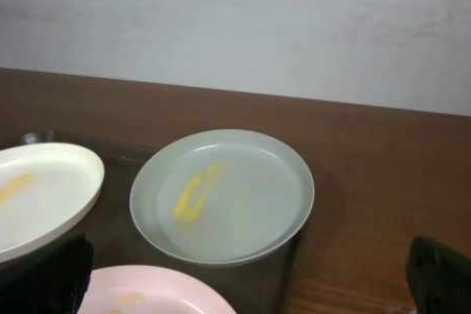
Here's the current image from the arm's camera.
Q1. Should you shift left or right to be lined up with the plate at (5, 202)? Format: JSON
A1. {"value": "left"}

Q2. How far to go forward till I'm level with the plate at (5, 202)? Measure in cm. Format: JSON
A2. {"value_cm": 22.4}

